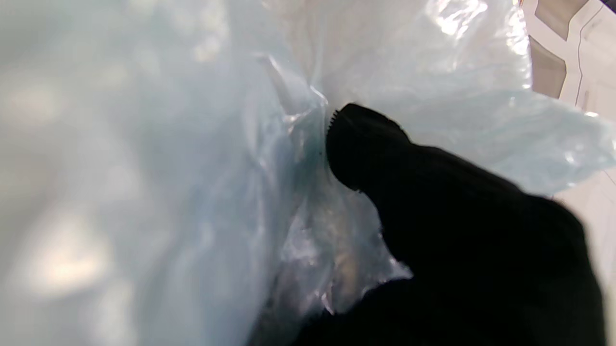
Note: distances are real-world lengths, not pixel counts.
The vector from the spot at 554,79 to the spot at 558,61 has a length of 2.4in.
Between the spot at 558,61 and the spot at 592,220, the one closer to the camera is the spot at 592,220.
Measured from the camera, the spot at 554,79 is 25.3in away.
